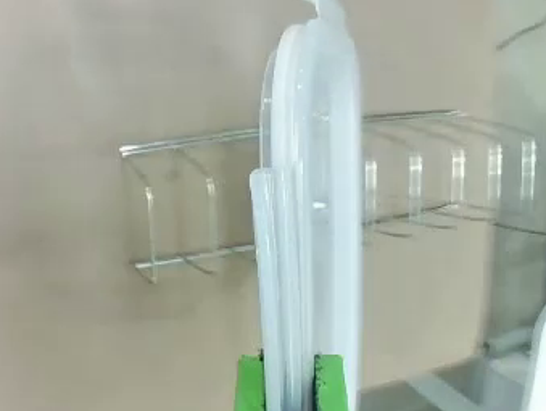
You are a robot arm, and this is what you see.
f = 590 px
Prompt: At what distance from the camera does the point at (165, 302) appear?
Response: 43.3 cm

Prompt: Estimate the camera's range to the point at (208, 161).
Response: 42.3 cm

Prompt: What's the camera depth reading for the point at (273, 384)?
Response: 12.9 cm

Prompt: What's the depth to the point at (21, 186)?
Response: 39.0 cm

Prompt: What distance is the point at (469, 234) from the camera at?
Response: 49.7 cm

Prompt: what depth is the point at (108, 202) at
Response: 40.9 cm

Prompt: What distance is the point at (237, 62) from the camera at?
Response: 41.5 cm

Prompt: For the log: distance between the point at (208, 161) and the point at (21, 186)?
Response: 13.6 cm

